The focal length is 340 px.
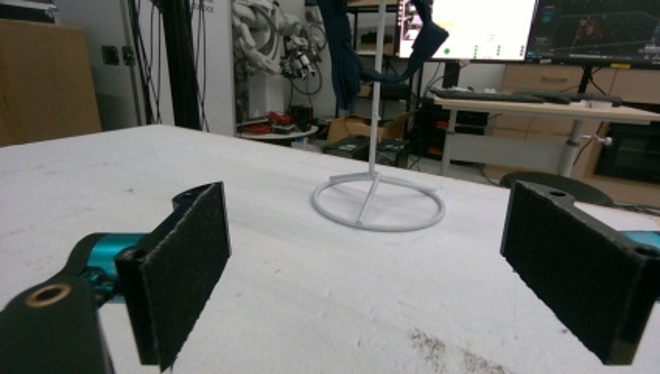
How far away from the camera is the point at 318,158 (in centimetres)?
48.7

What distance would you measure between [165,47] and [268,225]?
4.607 ft

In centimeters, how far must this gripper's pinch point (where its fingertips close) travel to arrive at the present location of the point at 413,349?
10.6

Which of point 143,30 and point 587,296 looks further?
point 143,30

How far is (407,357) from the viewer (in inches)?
6.76

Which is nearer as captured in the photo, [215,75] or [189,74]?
[189,74]

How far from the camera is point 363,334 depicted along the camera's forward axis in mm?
185

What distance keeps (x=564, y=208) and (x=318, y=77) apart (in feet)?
11.028

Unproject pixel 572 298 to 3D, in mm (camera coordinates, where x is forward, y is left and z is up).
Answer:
(75, -54, -25)

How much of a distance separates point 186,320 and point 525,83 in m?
2.449

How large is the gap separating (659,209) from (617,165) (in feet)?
1.112

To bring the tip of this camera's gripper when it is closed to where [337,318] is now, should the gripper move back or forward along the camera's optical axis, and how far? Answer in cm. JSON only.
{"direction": "forward", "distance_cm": 8.3}

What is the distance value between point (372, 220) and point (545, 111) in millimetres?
1271

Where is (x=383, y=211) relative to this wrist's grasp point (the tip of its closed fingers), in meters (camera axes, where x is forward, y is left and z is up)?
(0.223, -0.045, -0.015)

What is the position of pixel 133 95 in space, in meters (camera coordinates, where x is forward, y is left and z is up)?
(1.980, 1.154, 0.542)

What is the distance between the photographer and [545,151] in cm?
164.7

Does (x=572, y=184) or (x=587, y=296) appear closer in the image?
(x=587, y=296)

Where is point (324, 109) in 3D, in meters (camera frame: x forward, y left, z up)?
(3.408, 0.042, 0.785)

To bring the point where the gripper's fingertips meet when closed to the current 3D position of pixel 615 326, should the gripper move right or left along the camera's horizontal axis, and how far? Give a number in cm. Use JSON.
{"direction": "right", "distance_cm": 4.5}

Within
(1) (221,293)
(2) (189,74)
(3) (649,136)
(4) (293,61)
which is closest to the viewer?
(1) (221,293)

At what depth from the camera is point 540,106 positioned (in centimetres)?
128.0

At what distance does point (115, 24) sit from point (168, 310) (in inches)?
91.78

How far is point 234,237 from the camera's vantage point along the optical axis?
0.276 meters

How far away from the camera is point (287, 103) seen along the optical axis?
338.4 centimetres

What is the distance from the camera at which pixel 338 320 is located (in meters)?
0.194

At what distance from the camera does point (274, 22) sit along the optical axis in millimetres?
2673

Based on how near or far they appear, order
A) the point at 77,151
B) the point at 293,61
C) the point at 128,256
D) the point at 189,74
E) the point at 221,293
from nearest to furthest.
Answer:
the point at 128,256 → the point at 221,293 → the point at 77,151 → the point at 189,74 → the point at 293,61
